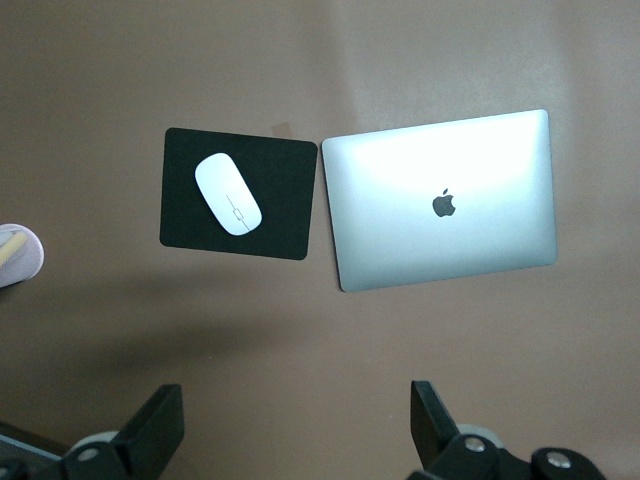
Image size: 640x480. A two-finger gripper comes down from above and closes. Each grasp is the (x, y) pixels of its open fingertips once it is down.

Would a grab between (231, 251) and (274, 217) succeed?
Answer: No

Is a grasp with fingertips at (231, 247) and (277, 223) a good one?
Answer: No

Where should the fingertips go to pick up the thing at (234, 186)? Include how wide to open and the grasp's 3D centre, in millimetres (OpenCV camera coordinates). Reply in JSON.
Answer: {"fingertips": [[205, 208], [254, 181]], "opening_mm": 76, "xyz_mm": [-126, -67, 524]}

